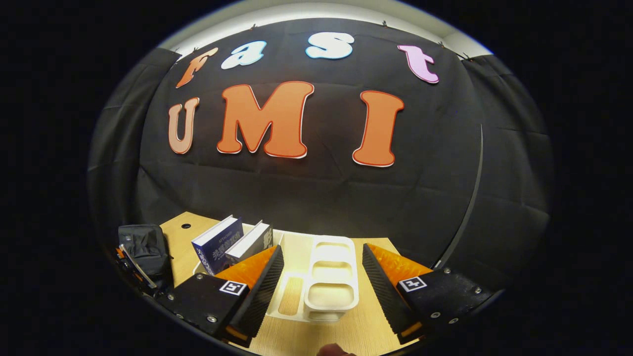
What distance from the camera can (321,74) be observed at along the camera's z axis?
0.434 metres

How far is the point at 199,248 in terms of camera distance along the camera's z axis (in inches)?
8.08

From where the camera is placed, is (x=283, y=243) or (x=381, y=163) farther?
(x=381, y=163)

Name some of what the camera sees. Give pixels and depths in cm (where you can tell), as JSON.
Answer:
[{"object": "schoolbag", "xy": [143, 244]}, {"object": "bookshelf", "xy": [328, 291], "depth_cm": 21.4}, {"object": "blue book", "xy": [218, 244], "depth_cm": 25.4}]

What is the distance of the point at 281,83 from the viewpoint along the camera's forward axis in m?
0.447

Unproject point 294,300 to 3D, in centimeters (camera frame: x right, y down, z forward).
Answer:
(-5.4, 32.7, 28.5)

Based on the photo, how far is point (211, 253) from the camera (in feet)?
0.752

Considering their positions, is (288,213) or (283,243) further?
(288,213)

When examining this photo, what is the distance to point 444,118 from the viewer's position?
17.87 inches

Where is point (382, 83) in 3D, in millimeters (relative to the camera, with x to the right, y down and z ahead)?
(233, -400, 433)

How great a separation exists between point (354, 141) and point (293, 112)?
22.9cm

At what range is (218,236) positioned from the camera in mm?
260

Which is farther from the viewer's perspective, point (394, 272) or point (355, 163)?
point (355, 163)

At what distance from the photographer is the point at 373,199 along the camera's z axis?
1.851 ft

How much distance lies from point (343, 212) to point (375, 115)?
41.0cm

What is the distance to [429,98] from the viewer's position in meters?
0.435

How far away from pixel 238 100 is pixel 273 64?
0.680 ft

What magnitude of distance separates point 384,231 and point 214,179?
76.9 centimetres
